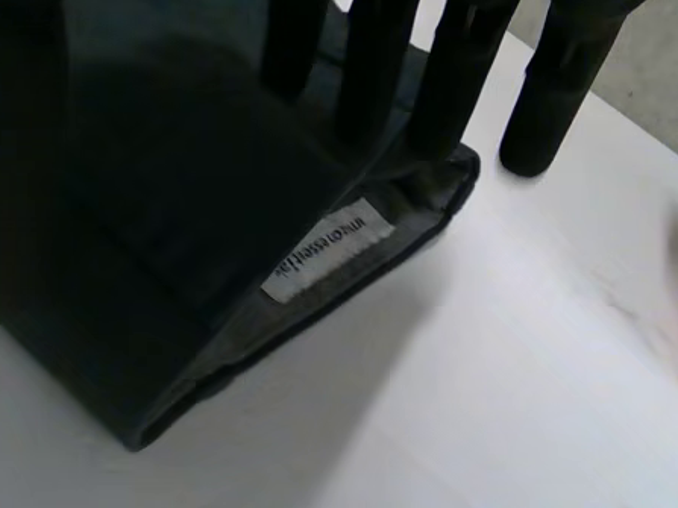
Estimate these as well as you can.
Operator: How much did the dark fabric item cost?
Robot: The photo doesn't show a price, so I can't tell how much it cost.
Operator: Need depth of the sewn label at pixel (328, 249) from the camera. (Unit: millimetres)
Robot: 186mm.
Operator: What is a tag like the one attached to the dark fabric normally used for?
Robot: It is normally used to show information such as the brand name.
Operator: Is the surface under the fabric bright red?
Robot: No, it's white.
